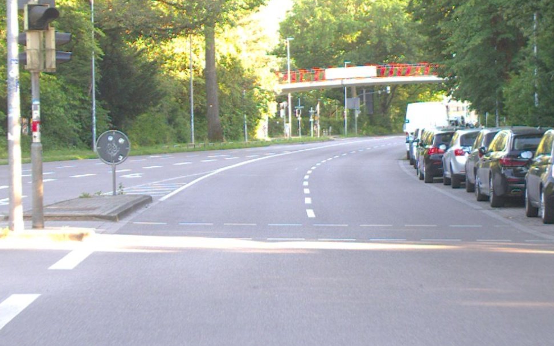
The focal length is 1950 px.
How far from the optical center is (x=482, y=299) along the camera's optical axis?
16.9m

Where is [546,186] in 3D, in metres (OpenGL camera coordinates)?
(4.48, -0.23, -32.42)

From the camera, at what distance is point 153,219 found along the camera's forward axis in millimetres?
29664

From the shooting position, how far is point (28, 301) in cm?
1647

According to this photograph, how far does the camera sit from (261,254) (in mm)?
22091

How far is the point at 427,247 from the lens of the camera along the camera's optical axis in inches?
931

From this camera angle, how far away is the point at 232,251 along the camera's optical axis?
22741mm

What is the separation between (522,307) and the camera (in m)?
16.2

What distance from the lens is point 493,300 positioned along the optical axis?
16814 mm

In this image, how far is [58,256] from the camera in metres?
21.6
